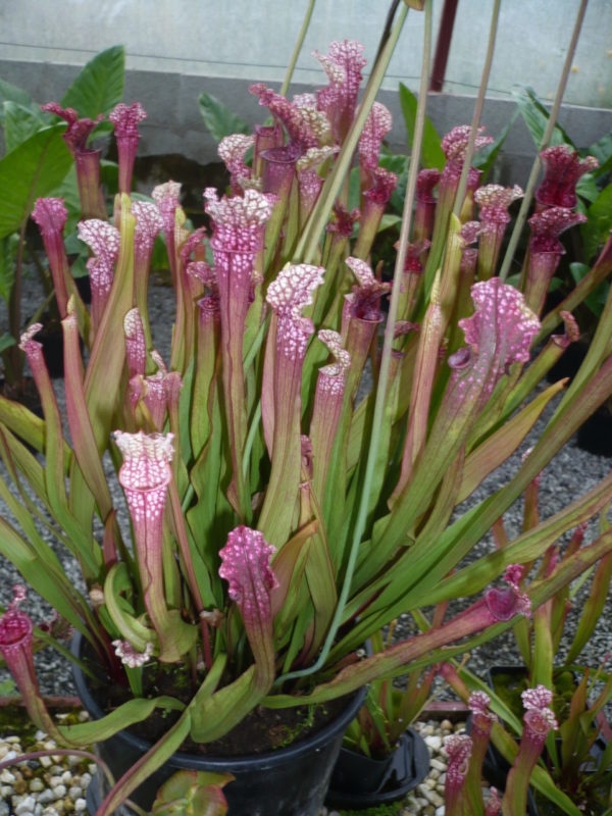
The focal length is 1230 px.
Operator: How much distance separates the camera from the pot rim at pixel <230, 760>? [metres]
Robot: Around 0.981 m
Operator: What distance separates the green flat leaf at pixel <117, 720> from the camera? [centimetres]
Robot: Around 93.9 cm
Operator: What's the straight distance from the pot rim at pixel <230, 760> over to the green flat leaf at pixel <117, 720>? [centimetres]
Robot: Around 10.2 cm
